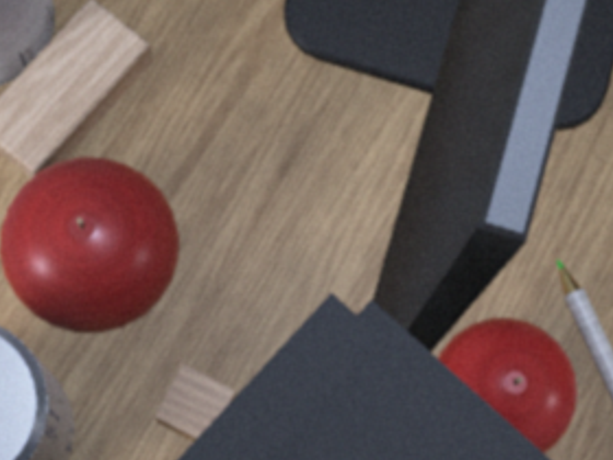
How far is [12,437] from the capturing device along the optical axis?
59.4cm

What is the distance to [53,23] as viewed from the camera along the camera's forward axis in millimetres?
741

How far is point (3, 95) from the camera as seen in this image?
71.3 cm

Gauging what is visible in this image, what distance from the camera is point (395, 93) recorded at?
2.458 ft
